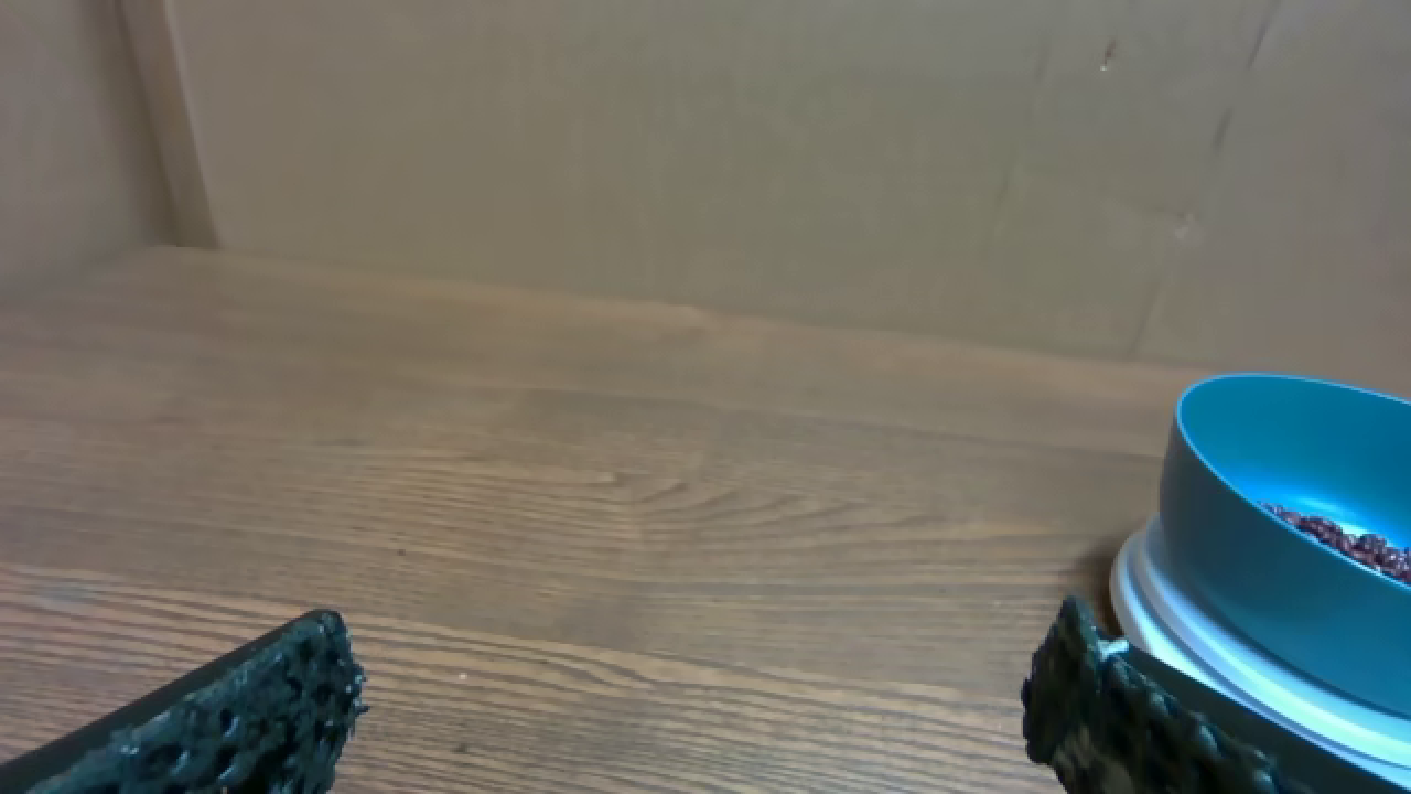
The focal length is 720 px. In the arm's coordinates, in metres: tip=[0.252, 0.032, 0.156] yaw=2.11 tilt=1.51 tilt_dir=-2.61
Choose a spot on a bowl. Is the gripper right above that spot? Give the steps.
Bowl: pixel (1295, 442)
Spot straight below the gripper: below the image
Gap right in the image ≈ 0.304 m
Gap up in the image ≈ 0.231 m
Image right, in the arm's axes = (cos(yaw), sin(yaw)) = (cos(2.11), sin(2.11)) = (-0.513, 0.858)
Image up, in the arm's axes = (-sin(yaw), cos(yaw)) = (-0.858, -0.513)
Move = gap right × image right + gap up × image up = 0.304 × (-0.513, 0.858) + 0.231 × (-0.858, -0.513) = (-0.354, 0.142) m
New position = tip + move = (0.252, 0.032) + (-0.354, 0.142) = (-0.102, 0.174) m
Distance to move = √((-0.354)² + 0.142²) = 0.381 m
Lined up (within 0.02 m)? 0.381 ≥ 0.02, so no
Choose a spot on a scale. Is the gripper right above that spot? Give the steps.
Scale: pixel (1173, 629)
Spot straight below the gripper: below the image
Gap right in the image ≈ 0.211 m
Gap up in the image ≈ 0.146 m
Image right, in the arm's axes = (cos(yaw), sin(yaw)) = (cos(2.11), sin(2.11)) = (-0.513, 0.858)
Image up, in the arm's axes = (-sin(yaw), cos(yaw)) = (-0.858, -0.513)
Move = gap right × image right + gap up × image up = 0.211 × (-0.513, 0.858) + 0.146 × (-0.858, -0.513) = (-0.234, 0.106) m
New position = tip + move = (0.252, 0.032) + (-0.234, 0.106) = (0.018, 0.138) m
Distance to move = √((-0.234)² + 0.106²) = 0.257 m
Lined up (within 0.02 m)? 0.257 ≥ 0.02, so no
